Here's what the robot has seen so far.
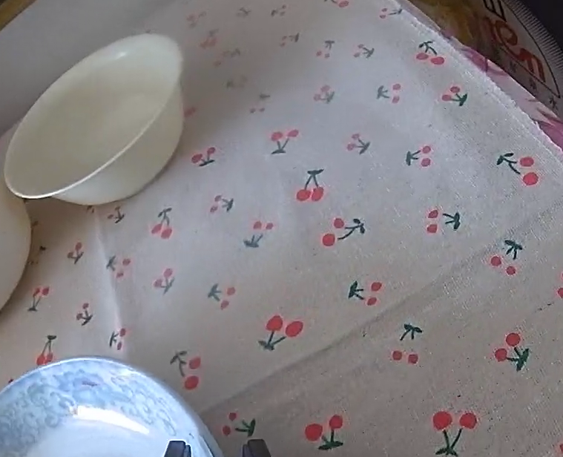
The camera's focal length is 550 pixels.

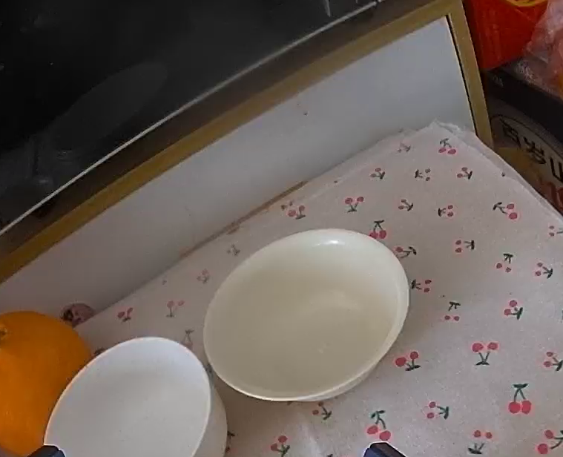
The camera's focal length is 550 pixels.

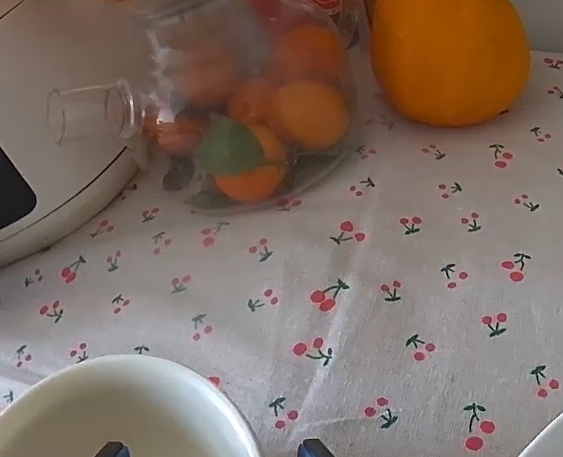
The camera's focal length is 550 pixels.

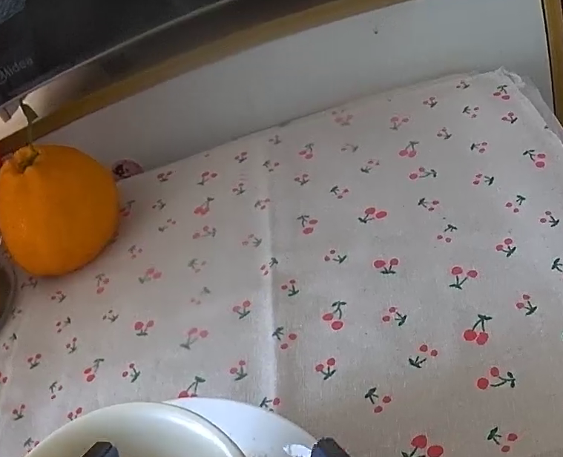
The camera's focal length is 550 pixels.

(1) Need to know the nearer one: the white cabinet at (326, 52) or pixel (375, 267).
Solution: pixel (375, 267)
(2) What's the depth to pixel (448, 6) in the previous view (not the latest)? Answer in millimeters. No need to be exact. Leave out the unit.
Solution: 252
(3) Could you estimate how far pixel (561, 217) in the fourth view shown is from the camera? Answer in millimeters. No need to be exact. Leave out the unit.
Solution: 272
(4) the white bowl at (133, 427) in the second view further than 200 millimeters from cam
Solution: yes
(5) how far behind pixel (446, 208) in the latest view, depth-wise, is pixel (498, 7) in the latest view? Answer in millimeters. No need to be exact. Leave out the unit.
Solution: 80
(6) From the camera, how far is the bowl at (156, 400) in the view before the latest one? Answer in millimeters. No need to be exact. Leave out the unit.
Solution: 151
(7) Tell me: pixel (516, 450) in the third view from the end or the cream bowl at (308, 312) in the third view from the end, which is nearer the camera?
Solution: pixel (516, 450) in the third view from the end
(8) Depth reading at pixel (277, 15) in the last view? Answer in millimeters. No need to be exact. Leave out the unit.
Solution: 407
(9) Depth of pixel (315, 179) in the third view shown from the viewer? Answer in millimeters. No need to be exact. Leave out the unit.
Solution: 289
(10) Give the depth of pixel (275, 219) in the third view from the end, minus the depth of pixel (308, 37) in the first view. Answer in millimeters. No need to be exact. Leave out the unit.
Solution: 123
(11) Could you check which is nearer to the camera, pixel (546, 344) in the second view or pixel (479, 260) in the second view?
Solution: pixel (546, 344) in the second view
